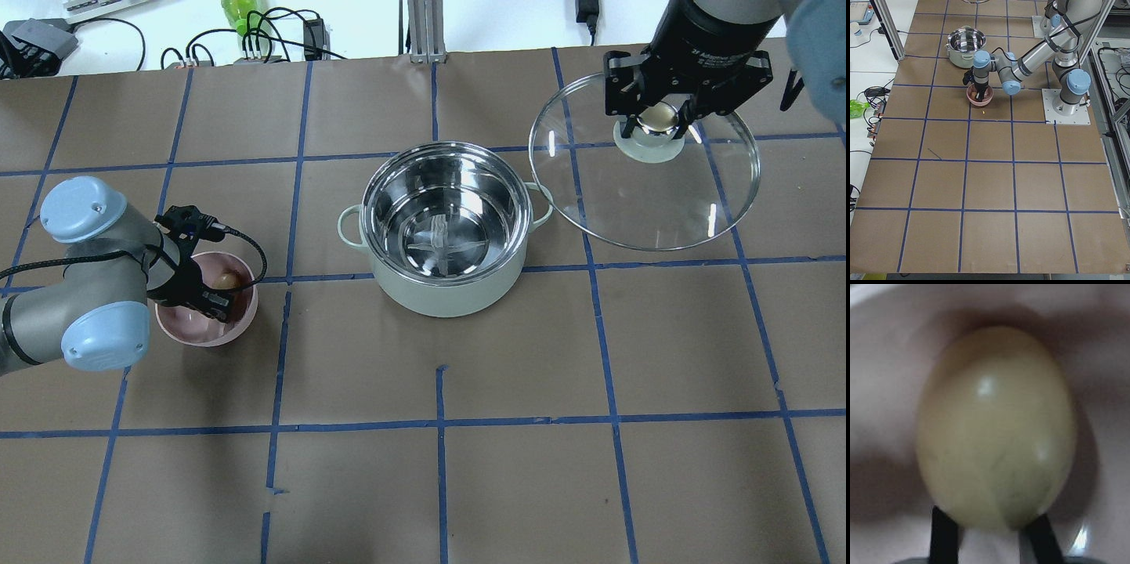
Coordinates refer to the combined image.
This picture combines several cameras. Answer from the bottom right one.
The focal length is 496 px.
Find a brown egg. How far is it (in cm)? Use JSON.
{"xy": [994, 425], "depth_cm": 14.0}
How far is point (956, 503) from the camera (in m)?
0.143
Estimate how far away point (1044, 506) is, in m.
0.141
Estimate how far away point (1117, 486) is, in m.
0.159
